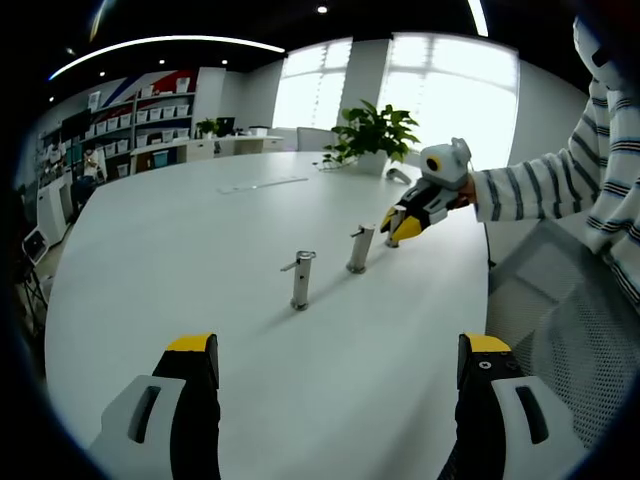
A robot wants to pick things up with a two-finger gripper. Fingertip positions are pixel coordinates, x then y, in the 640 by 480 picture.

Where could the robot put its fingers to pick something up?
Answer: [[283, 265], [324, 299]]

